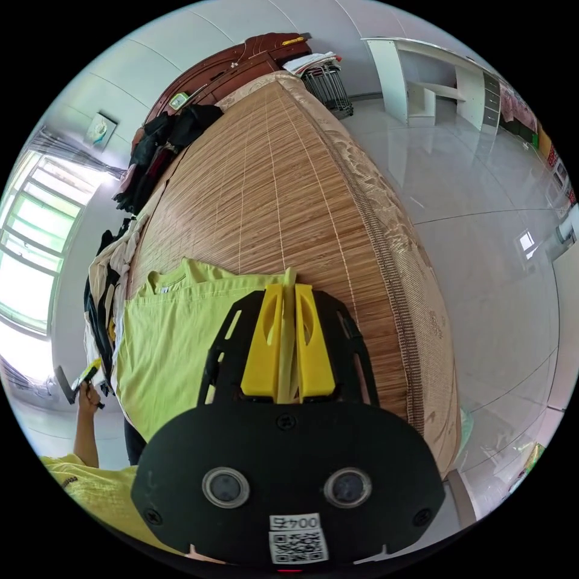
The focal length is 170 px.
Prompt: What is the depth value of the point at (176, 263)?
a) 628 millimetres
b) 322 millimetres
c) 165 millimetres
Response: b) 322 millimetres

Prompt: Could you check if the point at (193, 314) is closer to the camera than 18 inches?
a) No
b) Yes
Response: b) Yes

